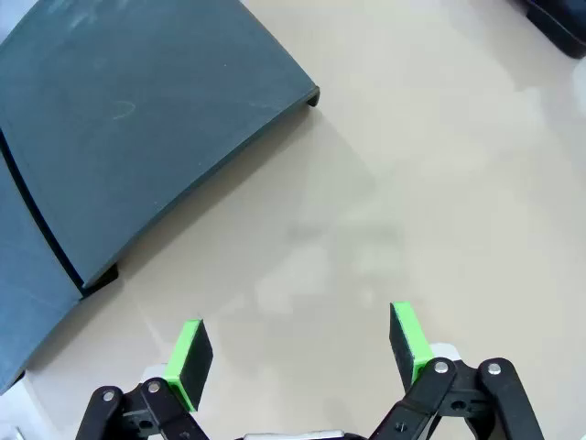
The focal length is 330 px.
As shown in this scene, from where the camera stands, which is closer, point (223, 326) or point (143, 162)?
point (143, 162)

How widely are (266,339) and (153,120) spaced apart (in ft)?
0.592

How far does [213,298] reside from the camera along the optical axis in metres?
0.258

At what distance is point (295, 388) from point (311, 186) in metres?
0.159

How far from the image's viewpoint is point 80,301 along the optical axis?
0.691 feet

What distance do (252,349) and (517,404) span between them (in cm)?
21.1

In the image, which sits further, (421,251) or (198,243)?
(198,243)

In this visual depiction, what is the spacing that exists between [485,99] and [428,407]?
0.856 ft

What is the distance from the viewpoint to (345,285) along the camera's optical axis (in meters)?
0.243

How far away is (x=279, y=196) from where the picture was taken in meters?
0.258

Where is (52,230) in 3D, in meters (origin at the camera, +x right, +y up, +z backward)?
(-0.183, -0.004, -0.206)

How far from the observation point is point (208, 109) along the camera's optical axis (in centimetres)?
20.0

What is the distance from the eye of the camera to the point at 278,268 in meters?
0.252

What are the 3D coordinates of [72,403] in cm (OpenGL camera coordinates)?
(-24.4, -19.7, -27.1)

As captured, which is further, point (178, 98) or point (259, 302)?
point (259, 302)

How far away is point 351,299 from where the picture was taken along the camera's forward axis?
0.793 ft

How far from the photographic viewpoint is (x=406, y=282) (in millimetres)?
237

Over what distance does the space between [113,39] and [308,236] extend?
213mm

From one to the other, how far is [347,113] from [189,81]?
12.7 centimetres

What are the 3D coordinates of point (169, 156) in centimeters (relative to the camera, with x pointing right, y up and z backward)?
(-8.0, 4.4, -20.3)

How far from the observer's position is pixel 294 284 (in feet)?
0.818
